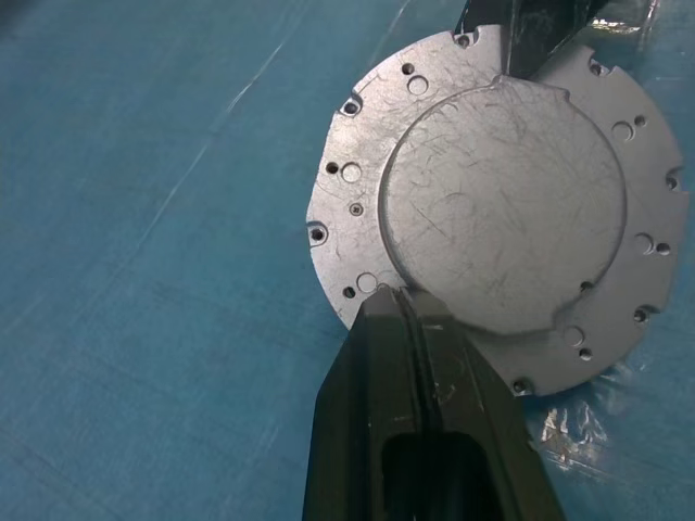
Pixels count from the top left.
the surface at column 561, row 334 depth (cm) = 11
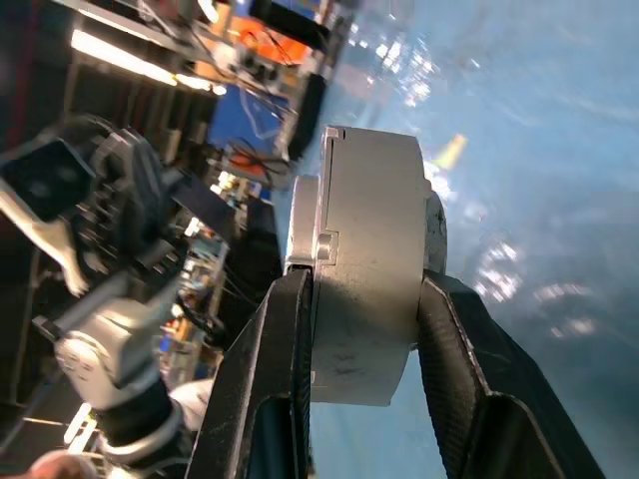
the surface at column 252, row 329 depth (cm) = 7
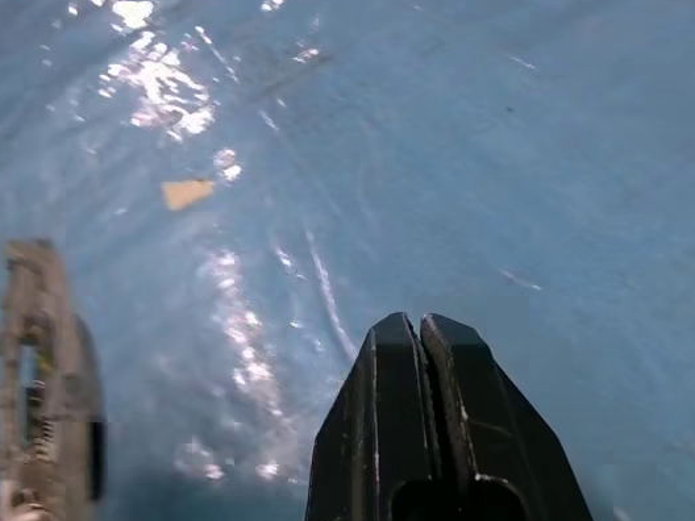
the surface at column 531, row 40 depth (cm) = 26
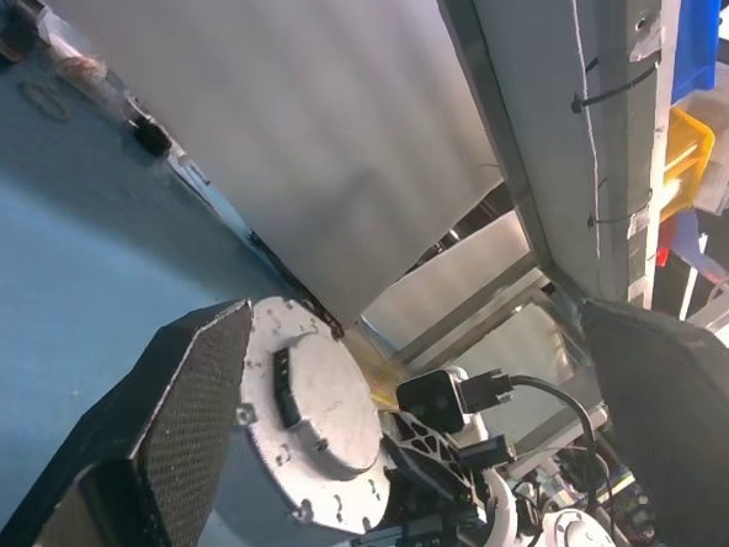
the surface at column 554, row 232 depth (cm) = 85
